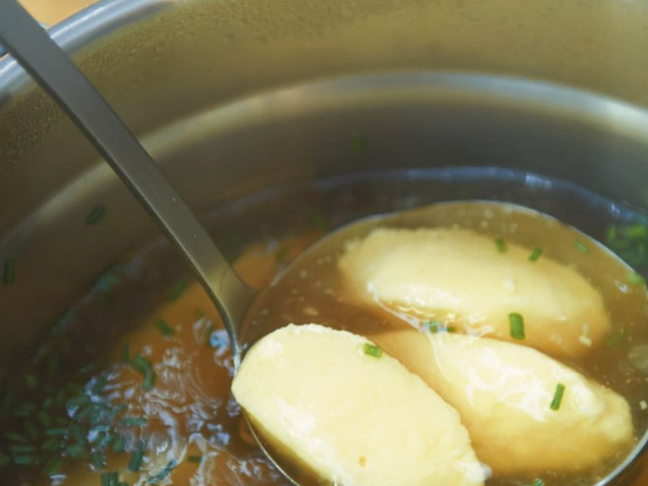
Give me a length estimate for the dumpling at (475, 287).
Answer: It's about 5.8 centimeters long.
